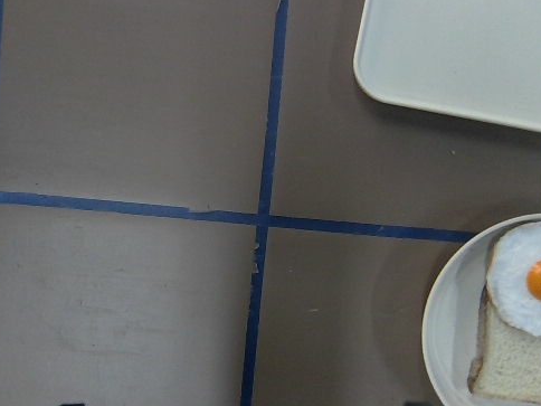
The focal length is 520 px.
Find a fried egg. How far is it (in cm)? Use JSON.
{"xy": [521, 272], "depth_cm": 41.2}
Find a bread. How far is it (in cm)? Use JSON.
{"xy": [513, 362], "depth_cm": 42.7}
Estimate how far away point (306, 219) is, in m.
0.44
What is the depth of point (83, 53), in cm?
44.1
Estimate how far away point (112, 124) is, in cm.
44.4
